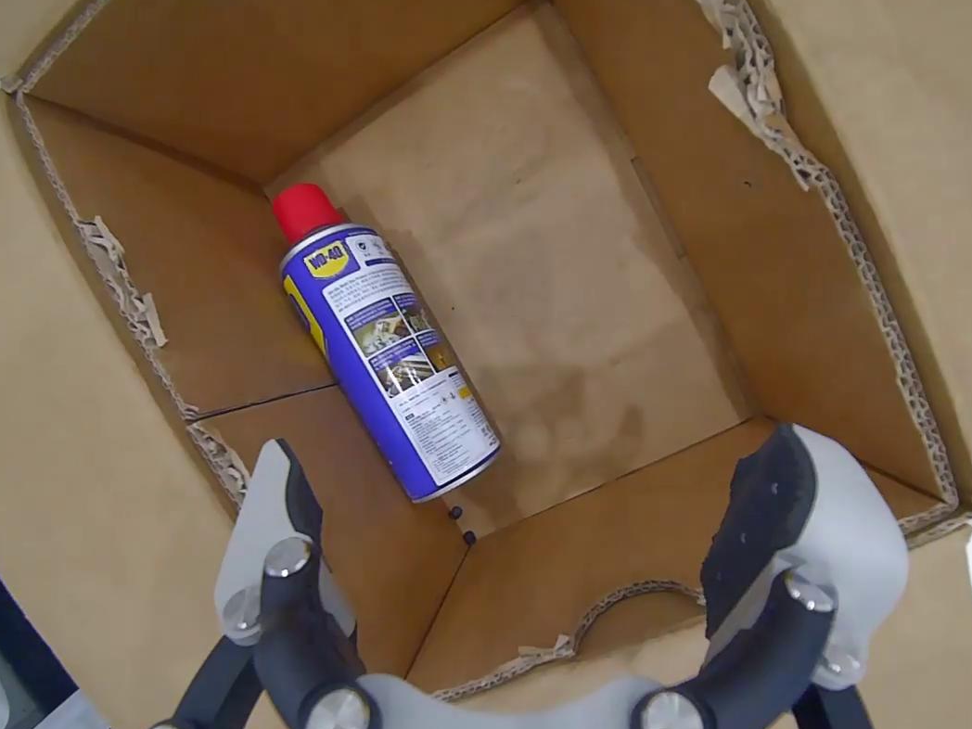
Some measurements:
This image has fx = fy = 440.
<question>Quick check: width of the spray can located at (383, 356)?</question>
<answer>6.3 cm</answer>
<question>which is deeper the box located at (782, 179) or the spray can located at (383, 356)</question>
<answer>The spray can</answer>
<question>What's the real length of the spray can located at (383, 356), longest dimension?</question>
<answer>19.5 cm</answer>
